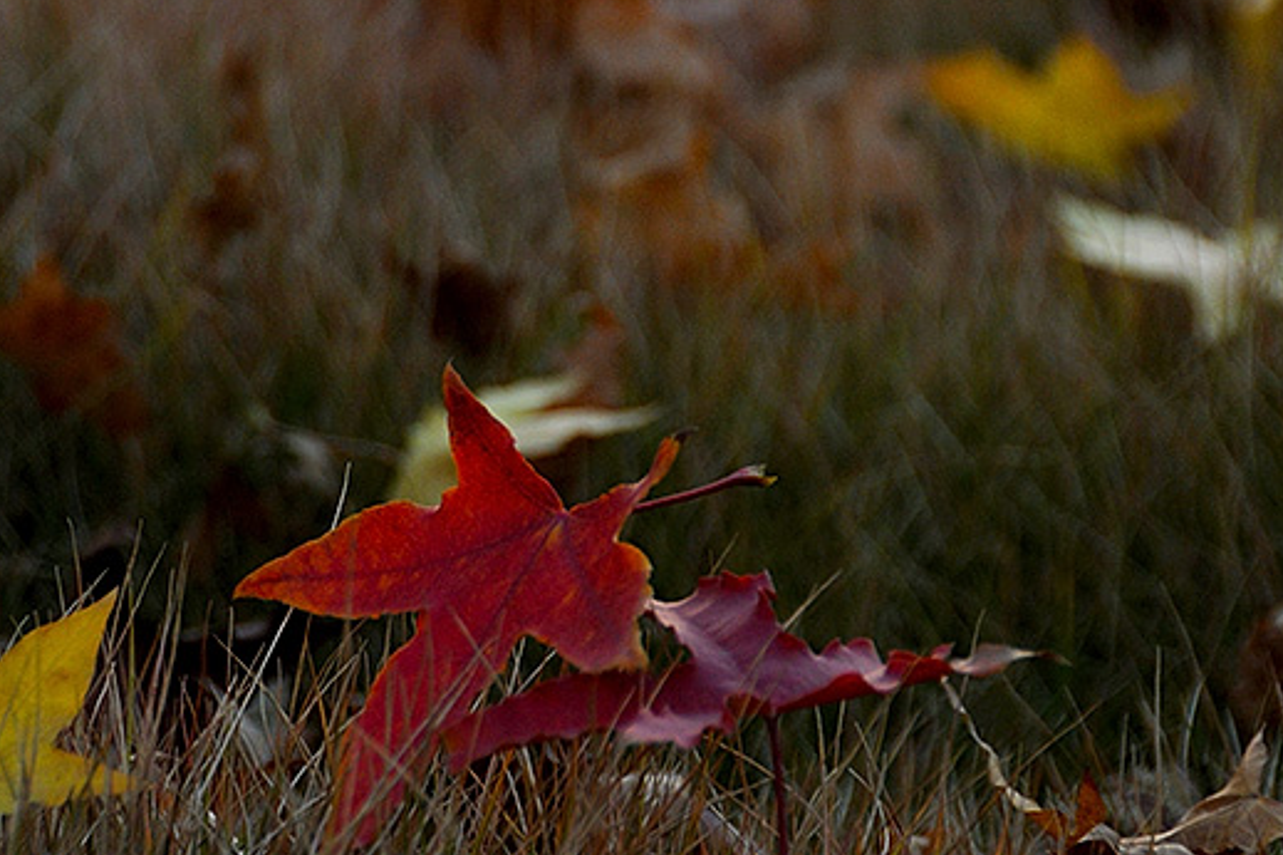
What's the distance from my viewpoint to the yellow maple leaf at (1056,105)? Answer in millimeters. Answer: About 902 mm from the camera.
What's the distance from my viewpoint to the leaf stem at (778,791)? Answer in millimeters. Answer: About 543 mm from the camera.
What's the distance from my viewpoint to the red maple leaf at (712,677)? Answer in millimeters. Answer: About 560 mm from the camera.
